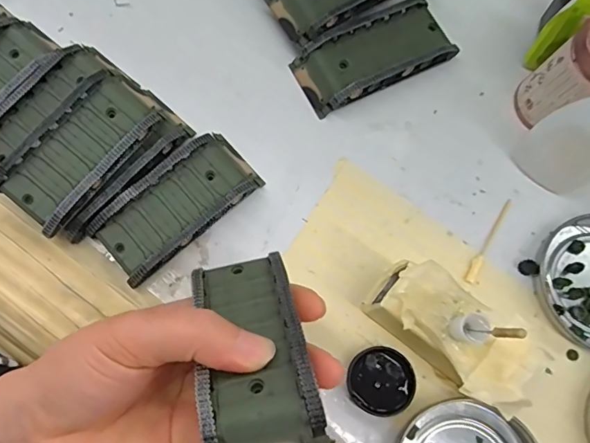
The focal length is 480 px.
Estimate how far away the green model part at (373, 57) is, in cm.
29.9
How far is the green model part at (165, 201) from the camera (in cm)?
27.5
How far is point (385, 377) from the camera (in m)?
0.26
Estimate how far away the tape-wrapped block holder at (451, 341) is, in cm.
24.8
